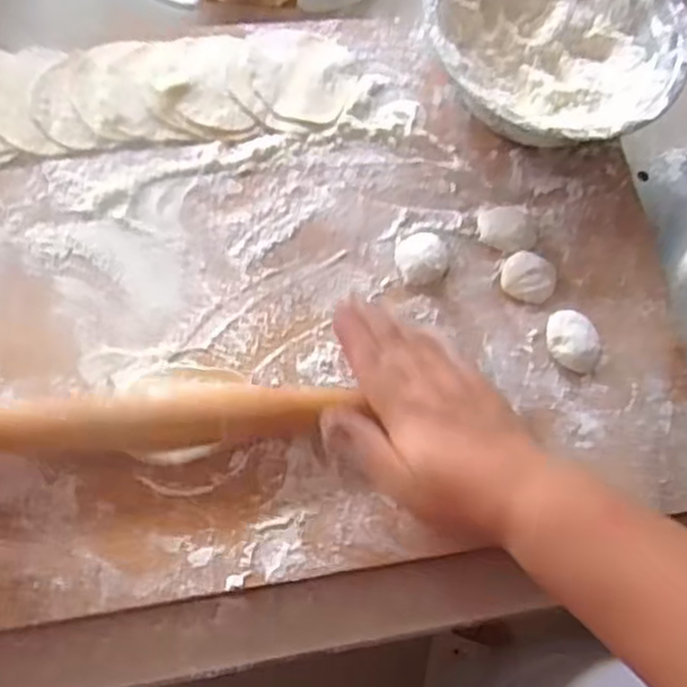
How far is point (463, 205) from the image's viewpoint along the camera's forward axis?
1.593ft

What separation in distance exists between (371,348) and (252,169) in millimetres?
149

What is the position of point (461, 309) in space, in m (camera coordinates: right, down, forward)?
(0.071, -0.018, 0.455)

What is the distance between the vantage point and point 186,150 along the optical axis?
1.577ft

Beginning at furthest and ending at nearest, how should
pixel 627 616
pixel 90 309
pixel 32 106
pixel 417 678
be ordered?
pixel 417 678 → pixel 32 106 → pixel 90 309 → pixel 627 616

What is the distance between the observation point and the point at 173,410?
0.381m

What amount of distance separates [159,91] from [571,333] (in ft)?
0.947

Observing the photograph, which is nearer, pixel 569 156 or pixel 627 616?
pixel 627 616

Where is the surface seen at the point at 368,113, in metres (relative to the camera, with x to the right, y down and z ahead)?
(0.016, -0.141, 0.501)

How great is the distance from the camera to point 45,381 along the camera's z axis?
1.352 ft

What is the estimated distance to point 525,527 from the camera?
13.32 inches

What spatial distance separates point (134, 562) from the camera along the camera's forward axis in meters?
0.378

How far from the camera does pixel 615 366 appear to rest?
1.488 ft

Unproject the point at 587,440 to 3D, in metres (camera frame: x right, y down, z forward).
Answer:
(0.144, 0.059, 0.433)

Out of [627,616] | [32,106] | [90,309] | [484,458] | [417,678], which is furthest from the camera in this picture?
[417,678]

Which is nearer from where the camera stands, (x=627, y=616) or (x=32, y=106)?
(x=627, y=616)

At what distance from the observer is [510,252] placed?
0.471 metres

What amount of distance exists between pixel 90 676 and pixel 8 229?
0.256 meters

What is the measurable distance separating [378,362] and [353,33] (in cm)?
24.9

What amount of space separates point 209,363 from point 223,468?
0.202 feet

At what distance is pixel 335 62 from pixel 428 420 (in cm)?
25.9

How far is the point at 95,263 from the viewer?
445 mm

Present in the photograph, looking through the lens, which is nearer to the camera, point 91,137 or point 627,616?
point 627,616
